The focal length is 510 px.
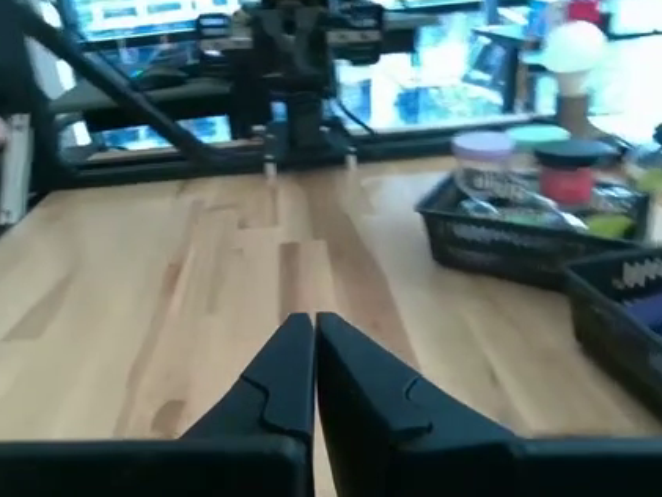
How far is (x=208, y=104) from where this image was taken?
38.30 inches

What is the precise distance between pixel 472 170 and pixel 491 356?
0.147m

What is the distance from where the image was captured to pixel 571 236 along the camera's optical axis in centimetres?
36.6

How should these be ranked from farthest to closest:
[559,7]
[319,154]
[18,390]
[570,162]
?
1. [559,7]
2. [319,154]
3. [570,162]
4. [18,390]

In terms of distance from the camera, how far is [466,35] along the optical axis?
3.320 meters

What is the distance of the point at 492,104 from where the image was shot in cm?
302.3

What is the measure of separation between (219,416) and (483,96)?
341.9 centimetres

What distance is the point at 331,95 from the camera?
25.97 inches

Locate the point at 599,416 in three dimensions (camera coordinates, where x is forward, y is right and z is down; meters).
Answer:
(0.288, 0.142, 0.089)

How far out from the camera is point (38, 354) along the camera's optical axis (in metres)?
0.347

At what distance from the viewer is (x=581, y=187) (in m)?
0.370

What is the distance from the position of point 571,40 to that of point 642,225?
28.2cm

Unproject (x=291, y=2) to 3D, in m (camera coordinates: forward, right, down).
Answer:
(0.481, -0.038, -0.236)

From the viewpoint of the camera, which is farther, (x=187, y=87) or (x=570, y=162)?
(x=187, y=87)

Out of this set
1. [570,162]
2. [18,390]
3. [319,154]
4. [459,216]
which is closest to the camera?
[18,390]

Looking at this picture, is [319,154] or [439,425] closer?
[439,425]

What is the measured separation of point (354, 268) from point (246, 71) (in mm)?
224

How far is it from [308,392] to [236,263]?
1.311 ft

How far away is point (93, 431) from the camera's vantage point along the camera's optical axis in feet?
0.926

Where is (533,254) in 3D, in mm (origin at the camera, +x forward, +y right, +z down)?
(386, 145, 4)

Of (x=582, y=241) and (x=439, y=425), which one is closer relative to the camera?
(x=439, y=425)

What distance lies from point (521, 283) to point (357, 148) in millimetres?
339

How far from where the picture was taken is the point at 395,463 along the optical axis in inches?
2.37
